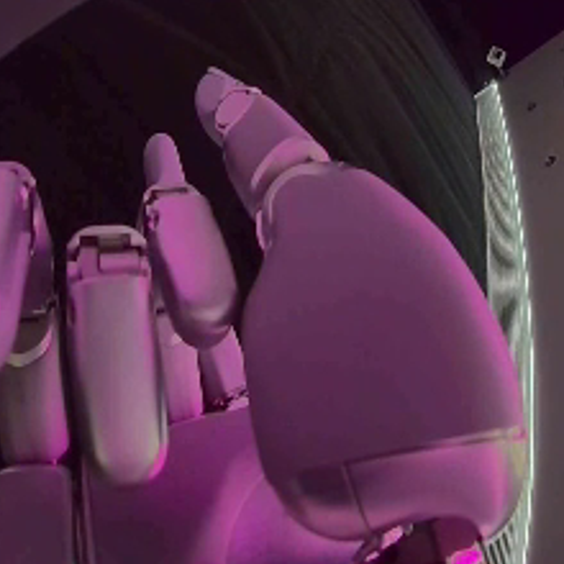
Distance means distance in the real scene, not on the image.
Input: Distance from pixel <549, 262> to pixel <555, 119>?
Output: 0.98 m
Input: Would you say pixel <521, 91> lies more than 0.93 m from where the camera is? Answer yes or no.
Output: yes
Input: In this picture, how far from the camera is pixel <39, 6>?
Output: 0.23 m
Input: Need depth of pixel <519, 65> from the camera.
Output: 2.31 m
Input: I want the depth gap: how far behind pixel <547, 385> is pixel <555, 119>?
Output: 0.62 m
